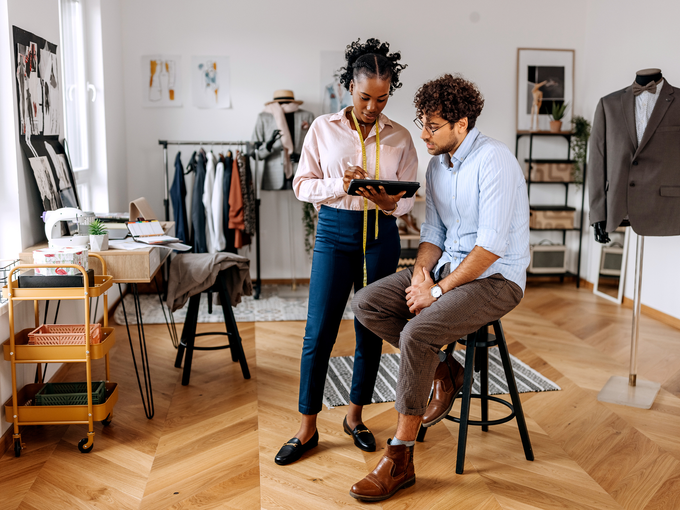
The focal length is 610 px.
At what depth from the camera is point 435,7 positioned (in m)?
5.19

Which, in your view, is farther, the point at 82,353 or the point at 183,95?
the point at 183,95

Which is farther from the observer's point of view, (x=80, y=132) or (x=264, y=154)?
(x=264, y=154)

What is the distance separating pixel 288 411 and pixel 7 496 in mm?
1103

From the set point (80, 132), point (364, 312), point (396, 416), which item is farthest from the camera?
point (80, 132)

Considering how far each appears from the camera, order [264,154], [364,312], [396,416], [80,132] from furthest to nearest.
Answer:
[264,154] → [80,132] → [396,416] → [364,312]

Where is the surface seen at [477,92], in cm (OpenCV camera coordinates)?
(46, -55, 205)

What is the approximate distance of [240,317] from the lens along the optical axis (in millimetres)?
4243

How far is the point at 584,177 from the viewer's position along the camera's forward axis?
5345mm

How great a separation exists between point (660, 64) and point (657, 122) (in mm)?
1757

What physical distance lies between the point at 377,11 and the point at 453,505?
429cm

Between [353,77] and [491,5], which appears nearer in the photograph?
[353,77]

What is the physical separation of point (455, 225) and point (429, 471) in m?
0.88

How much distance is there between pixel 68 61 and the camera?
3.69 metres

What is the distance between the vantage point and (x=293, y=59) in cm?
510

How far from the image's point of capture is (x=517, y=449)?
2.34 meters

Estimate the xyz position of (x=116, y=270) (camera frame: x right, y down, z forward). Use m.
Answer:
(-0.90, 0.06, 2.44)

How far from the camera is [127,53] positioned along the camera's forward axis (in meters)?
4.93

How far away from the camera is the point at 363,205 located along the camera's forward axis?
2136 millimetres

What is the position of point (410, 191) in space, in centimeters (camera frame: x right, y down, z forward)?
(24, -21, 205)

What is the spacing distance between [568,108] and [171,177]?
354 centimetres

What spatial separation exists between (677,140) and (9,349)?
9.79ft

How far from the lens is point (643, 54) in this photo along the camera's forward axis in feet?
14.6
